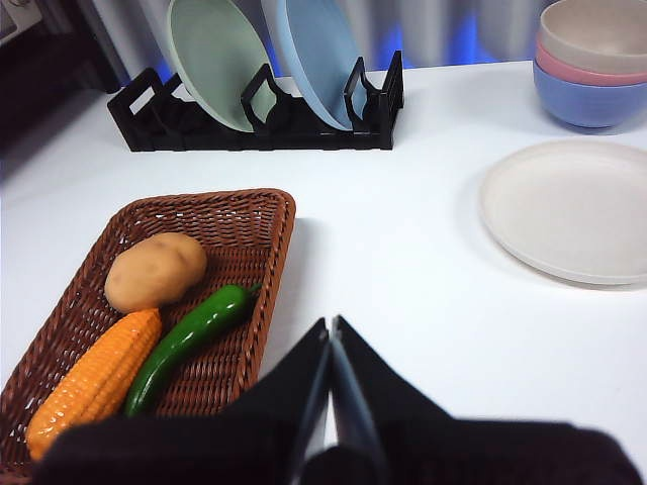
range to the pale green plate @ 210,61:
23.5 in
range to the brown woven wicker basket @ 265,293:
14.1 in
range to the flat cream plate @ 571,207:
17.8 in
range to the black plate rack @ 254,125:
24.2 in
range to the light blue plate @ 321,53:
23.0 in
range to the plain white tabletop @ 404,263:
17.5 in
